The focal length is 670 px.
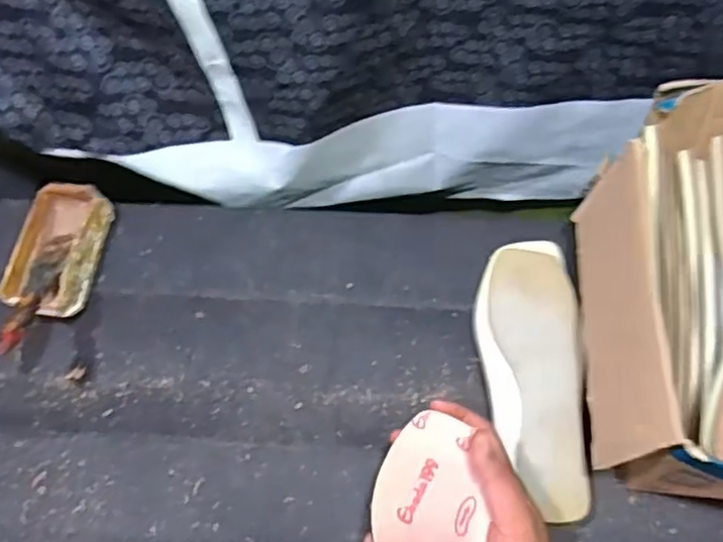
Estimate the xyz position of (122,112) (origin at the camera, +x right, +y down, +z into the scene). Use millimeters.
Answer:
(-264, -176, 760)

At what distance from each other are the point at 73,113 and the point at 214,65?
186 mm

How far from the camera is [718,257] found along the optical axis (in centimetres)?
48.6

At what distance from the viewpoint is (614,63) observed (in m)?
0.72

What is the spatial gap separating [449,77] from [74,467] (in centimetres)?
54.7

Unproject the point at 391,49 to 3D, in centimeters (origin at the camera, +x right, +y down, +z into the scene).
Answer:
(3.2, -23.2, 69.8)

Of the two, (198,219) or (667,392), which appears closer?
(667,392)

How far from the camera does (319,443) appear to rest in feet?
2.00

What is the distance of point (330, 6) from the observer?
620 mm

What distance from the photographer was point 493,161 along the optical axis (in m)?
0.89

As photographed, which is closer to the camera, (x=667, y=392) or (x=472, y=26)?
(x=667, y=392)

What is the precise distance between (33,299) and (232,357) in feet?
0.60

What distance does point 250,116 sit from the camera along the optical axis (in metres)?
0.77

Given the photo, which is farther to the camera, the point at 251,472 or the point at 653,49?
the point at 653,49

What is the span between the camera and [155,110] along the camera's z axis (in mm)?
766

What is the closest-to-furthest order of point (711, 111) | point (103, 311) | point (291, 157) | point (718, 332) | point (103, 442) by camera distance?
1. point (718, 332)
2. point (711, 111)
3. point (103, 442)
4. point (103, 311)
5. point (291, 157)

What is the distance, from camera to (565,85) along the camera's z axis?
741mm

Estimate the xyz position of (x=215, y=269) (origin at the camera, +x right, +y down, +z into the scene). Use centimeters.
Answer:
(-14.5, -0.1, 67.7)

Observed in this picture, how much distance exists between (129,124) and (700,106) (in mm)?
589

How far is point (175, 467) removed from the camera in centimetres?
60.1

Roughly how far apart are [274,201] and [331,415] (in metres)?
0.34

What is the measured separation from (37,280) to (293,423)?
27.1cm

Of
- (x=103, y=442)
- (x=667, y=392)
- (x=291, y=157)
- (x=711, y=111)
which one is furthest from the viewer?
(x=291, y=157)
